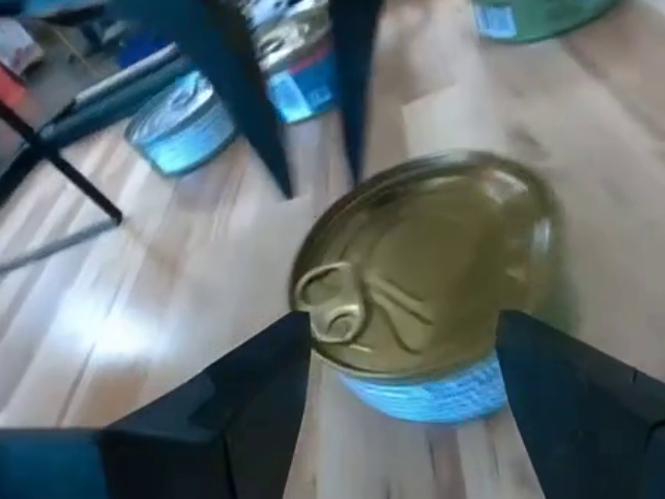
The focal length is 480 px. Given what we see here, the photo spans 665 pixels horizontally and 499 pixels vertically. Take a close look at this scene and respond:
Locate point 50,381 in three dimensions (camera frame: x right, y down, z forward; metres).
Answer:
(-0.140, 0.066, 0.245)

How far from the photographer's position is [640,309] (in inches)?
5.09

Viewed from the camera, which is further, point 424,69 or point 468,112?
point 424,69

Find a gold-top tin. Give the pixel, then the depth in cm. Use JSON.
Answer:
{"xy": [424, 262], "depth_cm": 13.8}

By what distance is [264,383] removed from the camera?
0.233ft

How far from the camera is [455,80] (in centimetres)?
25.9

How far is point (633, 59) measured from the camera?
0.201 metres

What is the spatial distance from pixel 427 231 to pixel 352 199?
0.103 feet

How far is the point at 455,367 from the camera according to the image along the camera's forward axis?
11.4 cm

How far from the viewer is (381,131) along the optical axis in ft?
0.846

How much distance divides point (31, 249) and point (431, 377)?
0.366 meters

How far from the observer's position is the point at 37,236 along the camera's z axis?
0.390m

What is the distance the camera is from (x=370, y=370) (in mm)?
123

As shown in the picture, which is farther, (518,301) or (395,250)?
(395,250)

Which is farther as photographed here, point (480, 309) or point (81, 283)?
point (81, 283)

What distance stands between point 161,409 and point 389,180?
0.115m

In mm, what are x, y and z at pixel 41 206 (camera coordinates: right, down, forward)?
(-254, -37, 434)

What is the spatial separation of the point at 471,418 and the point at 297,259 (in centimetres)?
7.2
